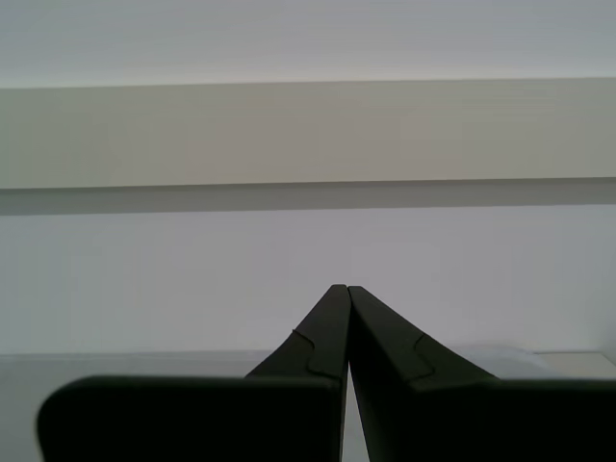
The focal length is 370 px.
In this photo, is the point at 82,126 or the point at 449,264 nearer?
the point at 82,126

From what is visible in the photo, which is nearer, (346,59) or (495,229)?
(346,59)

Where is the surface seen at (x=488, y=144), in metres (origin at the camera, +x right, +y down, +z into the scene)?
(0.192, -0.097, 0.410)

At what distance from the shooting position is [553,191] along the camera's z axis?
46.9cm

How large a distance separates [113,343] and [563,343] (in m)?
0.682

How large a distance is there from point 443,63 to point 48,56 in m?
0.438

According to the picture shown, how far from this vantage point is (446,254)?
1.649 ft

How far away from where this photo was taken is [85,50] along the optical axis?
1.345 feet

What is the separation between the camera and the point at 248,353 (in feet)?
1.811

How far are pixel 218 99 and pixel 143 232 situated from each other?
21.4 cm

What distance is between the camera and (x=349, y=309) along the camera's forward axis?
8.8cm

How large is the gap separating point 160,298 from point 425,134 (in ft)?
1.369

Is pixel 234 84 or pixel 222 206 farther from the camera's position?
pixel 222 206

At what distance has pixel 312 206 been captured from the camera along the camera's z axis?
1.582ft

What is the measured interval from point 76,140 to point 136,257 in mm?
169

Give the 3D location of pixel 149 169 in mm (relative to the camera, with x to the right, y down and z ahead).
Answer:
(-190, -72, 428)

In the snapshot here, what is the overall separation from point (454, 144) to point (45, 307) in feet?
1.973

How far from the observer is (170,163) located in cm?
42.4

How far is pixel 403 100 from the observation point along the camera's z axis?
39.3cm

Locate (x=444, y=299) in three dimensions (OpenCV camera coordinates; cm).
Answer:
(18.4, 9.5, 52.9)

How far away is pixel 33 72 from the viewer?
0.414 m
